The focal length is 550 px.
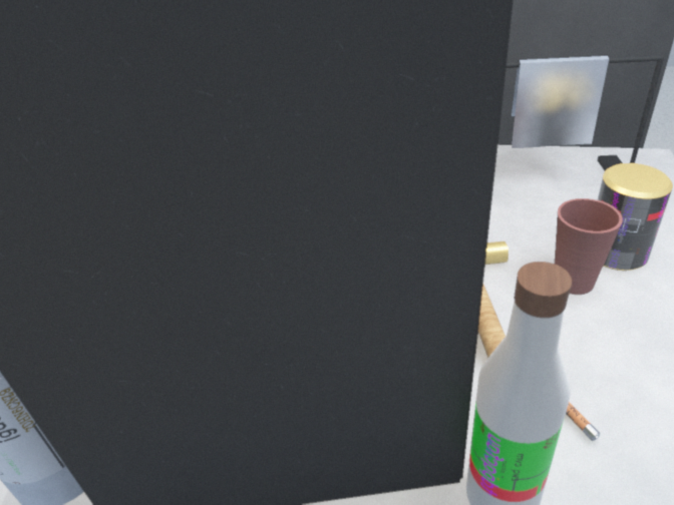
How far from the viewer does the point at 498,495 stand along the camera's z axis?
0.40 meters

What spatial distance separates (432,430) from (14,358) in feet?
0.90

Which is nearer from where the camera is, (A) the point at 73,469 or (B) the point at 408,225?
(B) the point at 408,225

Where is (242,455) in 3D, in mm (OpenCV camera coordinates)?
(-68, 147, 408)

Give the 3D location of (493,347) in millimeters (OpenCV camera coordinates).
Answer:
(155, 93, 537)

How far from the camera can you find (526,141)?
73.1cm

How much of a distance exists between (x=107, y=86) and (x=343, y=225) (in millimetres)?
124

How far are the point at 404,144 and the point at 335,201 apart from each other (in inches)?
1.79

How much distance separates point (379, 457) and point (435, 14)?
0.32 metres

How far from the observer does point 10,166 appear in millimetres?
260

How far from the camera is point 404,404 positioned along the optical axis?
385 millimetres

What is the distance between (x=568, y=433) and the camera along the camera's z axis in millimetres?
481

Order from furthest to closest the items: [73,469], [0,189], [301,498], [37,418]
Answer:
[301,498], [73,469], [37,418], [0,189]

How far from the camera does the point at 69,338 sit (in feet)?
1.07

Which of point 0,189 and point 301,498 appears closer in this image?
point 0,189

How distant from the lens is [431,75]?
243mm

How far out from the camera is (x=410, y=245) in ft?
0.99

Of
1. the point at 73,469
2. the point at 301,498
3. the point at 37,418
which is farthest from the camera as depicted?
the point at 301,498

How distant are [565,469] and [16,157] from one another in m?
0.45

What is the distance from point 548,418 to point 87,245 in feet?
0.93

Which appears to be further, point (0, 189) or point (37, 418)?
point (37, 418)

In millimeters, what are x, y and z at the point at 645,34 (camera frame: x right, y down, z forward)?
(520, -369, 898)

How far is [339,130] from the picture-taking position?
0.26 metres
